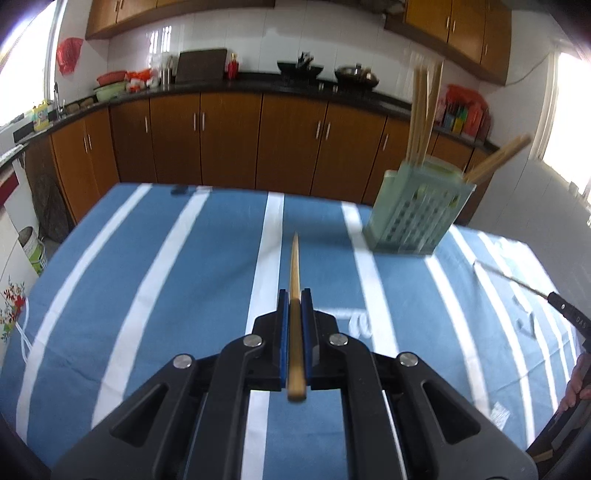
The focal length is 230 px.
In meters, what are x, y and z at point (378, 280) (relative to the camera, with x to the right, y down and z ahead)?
(0.108, 0.051, 0.276)

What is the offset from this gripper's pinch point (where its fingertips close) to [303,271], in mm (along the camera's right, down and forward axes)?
(10, 2, 139)

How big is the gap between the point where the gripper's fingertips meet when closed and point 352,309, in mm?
132

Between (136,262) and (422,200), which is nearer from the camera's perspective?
(136,262)

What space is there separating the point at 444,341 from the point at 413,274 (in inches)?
4.36

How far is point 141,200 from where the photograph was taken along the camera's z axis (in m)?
0.327

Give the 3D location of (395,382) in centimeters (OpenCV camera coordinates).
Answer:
(3.5, 4.9, 6.2)

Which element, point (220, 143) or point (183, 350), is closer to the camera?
point (183, 350)

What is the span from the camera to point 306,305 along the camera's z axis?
105mm

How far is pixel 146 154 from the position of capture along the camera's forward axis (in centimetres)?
125.2

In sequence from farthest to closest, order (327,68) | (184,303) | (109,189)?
(327,68), (109,189), (184,303)

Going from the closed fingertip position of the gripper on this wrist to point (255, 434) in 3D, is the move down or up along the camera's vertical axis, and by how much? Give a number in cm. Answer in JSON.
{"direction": "down", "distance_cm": 11.8}

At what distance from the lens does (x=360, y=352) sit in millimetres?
70

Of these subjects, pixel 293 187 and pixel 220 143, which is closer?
pixel 220 143

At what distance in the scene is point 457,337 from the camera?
0.216 metres

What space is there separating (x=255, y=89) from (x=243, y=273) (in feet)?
3.913

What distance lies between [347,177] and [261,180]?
0.566 m

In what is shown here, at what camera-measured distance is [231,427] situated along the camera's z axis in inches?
1.61

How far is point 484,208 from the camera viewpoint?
1447 millimetres

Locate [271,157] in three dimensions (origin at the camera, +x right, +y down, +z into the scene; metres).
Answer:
(-0.144, -0.520, 1.335)

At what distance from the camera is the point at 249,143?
49.93 inches

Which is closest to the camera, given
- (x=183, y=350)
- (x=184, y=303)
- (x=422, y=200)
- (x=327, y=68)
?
(x=183, y=350)

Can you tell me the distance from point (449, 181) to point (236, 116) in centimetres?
124.3

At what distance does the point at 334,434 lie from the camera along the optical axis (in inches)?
5.32

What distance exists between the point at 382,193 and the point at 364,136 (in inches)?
45.14

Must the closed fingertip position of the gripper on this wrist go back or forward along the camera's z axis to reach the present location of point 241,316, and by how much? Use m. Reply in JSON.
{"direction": "forward", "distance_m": 0.082}

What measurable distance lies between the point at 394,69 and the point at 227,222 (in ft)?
6.324
